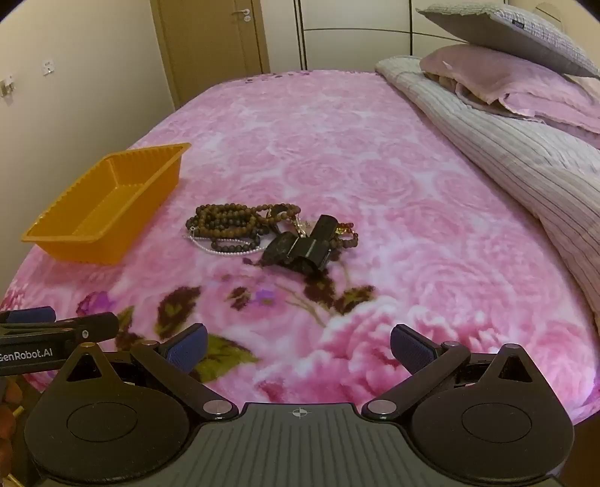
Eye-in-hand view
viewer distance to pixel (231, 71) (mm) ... 1841
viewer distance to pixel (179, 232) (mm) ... 338
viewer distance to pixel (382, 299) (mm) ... 245
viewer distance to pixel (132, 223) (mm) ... 315
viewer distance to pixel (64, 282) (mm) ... 275
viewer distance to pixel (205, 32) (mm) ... 1567
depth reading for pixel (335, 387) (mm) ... 193
